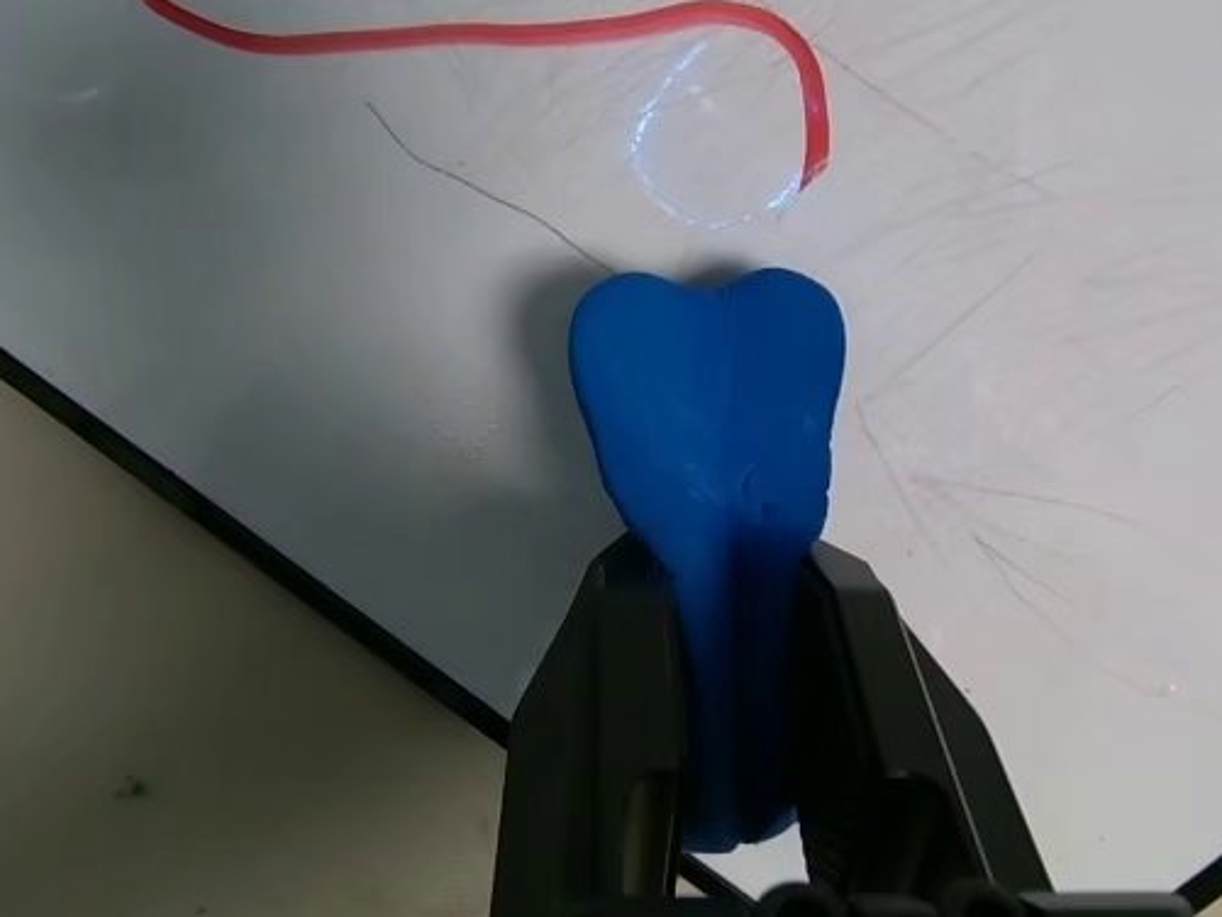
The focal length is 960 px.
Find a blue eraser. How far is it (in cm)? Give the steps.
Pixel: (708, 391)
Edge pixels: (706, 291), (724, 849)
Size in the image = √((724 − 706)² + (849 − 291)²) = 558 px
Physical size ≈ 6.7 cm
Distance = focal length × physical size / size in the image = 960 × 6.7 / 558 = 11.5 cm
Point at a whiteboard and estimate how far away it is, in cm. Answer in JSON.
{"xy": [1169, 484], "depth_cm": 14.0}
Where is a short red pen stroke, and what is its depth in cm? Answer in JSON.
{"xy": [708, 13], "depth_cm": 12.4}
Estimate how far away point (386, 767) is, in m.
0.154
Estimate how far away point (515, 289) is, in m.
0.135
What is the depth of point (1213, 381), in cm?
13.6
